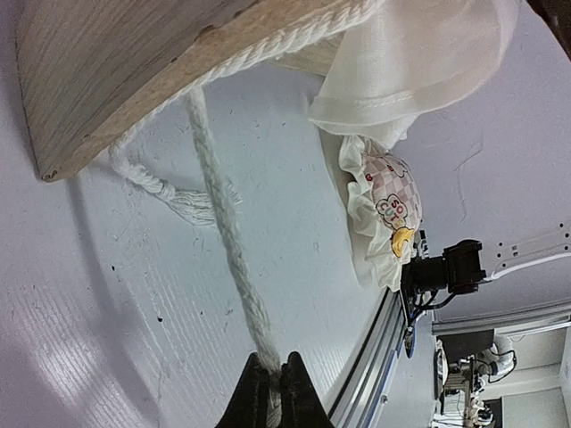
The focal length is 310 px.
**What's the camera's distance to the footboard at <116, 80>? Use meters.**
Looks like 0.063 meters.

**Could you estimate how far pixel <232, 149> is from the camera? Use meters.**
About 0.199 meters from the camera.

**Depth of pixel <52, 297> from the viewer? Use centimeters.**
9.0 centimeters, roughly.

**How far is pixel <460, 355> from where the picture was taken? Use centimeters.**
156.0 centimeters, roughly.

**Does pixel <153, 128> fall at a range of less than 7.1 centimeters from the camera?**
no

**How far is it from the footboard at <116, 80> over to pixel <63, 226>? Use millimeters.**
About 71 millimeters apart.

